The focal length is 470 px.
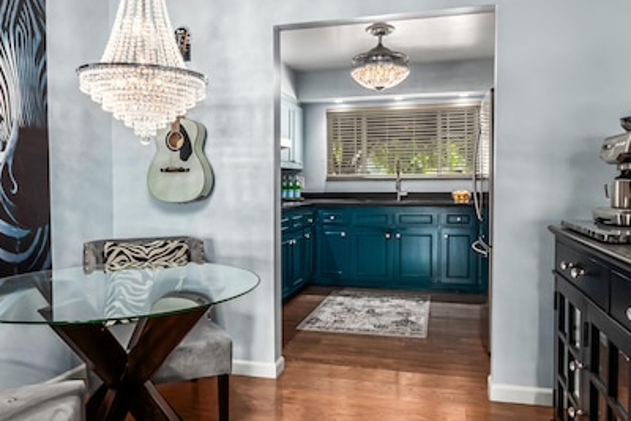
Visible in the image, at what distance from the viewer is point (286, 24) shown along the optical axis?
2.69 meters

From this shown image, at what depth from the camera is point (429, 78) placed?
511 centimetres

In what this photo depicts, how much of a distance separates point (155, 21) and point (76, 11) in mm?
1132

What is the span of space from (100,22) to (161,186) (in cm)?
113

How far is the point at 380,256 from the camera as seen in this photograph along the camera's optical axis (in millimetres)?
4968

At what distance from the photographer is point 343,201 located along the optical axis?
5.13 m

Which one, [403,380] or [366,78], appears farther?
[366,78]

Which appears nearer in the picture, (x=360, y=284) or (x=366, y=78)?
(x=366, y=78)

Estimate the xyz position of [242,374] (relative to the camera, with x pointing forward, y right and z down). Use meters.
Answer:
(2.95, -0.45, 0.98)

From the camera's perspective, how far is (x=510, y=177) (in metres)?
2.51

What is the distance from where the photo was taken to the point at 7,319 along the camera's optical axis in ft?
4.86

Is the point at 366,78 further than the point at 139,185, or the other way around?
the point at 366,78

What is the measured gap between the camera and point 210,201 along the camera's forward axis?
2907 mm

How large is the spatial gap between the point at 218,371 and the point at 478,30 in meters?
3.45

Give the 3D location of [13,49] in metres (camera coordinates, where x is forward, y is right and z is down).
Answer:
(2.23, -1.51, -0.81)

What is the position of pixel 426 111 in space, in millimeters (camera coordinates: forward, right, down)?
(5403, 1295, -1176)

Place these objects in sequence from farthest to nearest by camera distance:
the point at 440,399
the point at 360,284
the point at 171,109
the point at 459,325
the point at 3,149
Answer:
the point at 360,284 > the point at 459,325 > the point at 440,399 > the point at 3,149 > the point at 171,109

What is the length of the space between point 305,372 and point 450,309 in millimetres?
1876

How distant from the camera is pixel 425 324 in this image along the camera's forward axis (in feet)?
12.8

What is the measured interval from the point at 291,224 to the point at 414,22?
2.09 meters

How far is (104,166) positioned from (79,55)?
698 millimetres

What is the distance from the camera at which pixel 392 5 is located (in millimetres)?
2531

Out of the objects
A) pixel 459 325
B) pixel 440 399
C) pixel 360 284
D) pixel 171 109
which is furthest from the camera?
pixel 360 284
